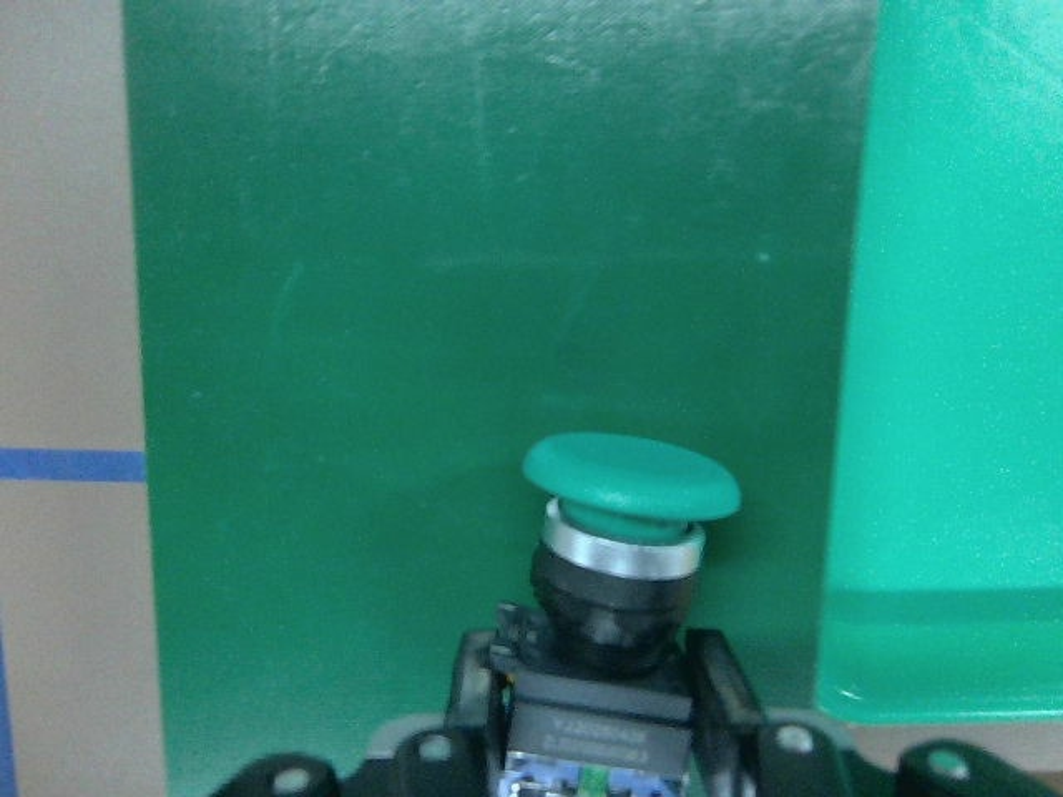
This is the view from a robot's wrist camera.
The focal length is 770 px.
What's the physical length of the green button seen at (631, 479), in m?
Roughly 0.041m at its longest.

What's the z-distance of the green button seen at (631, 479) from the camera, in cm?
The depth is 14.1cm.

